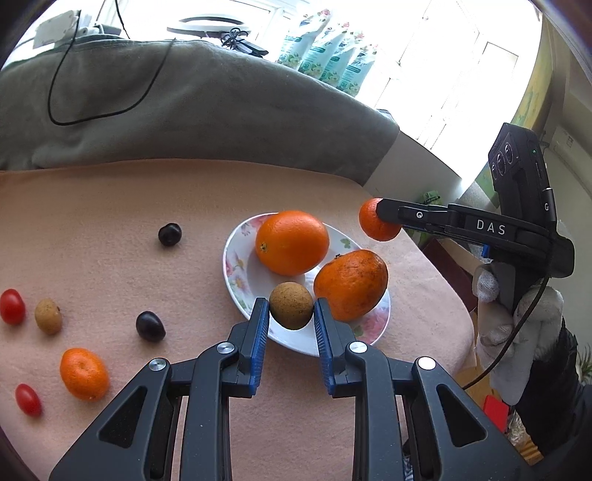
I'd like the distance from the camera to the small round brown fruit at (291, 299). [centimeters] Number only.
11.7
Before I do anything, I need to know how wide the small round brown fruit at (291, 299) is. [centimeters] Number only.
2.5
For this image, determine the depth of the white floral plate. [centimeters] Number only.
20.2
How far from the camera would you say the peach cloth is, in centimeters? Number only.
16.2
